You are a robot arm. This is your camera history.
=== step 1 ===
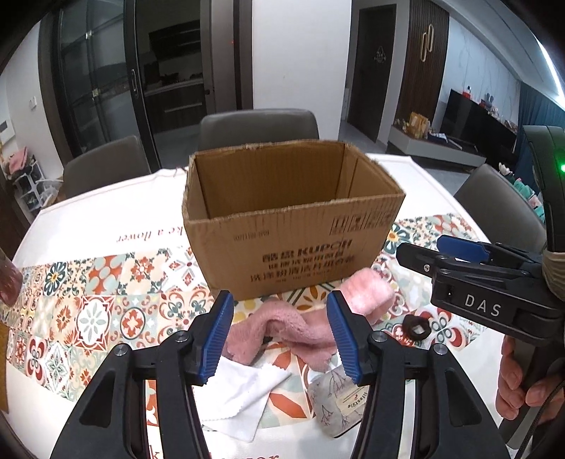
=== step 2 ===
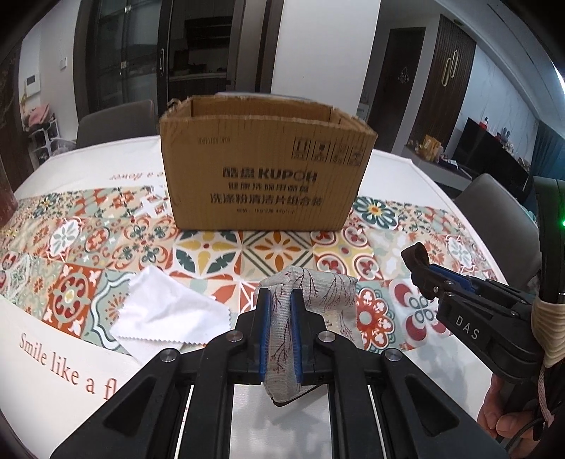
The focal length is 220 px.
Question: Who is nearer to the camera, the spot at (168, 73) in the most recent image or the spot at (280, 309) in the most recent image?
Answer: The spot at (280, 309) in the most recent image sits closer.

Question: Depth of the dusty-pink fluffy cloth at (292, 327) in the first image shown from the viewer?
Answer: 21.1 cm or so.

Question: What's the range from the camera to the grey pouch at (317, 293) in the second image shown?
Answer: Roughly 12.4 cm from the viewpoint.

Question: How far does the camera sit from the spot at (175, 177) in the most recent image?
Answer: It's 20.8 cm away.

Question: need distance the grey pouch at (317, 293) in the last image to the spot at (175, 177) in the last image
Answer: About 18.6 cm, straight-line.

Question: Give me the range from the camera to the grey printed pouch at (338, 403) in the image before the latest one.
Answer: Estimated at 17.8 cm.

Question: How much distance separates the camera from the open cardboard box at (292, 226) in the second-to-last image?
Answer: 19.6 cm from the camera.

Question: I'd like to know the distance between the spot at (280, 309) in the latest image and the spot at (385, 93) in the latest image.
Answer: Approximately 356.2 cm.

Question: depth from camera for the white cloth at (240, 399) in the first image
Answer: Close to 18.6 cm.

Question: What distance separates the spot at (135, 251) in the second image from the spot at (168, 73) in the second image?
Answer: Just about 149.7 cm.

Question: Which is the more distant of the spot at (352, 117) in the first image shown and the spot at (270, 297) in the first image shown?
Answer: The spot at (352, 117) in the first image shown, I'd say.

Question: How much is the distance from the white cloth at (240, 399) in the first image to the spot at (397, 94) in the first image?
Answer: 283.8 cm or so.

